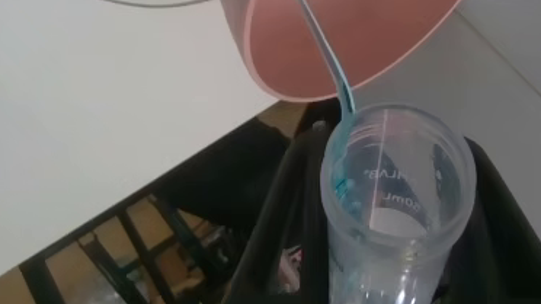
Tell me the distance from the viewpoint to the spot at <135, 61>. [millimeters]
276 millimeters.
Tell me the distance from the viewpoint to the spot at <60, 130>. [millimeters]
286 millimeters.
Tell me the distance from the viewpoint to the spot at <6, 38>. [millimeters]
224 millimeters.
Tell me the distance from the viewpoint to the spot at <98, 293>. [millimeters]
777 millimeters.
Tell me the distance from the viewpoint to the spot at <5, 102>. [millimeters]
251 millimeters.
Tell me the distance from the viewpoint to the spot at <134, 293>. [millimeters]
783 millimeters.
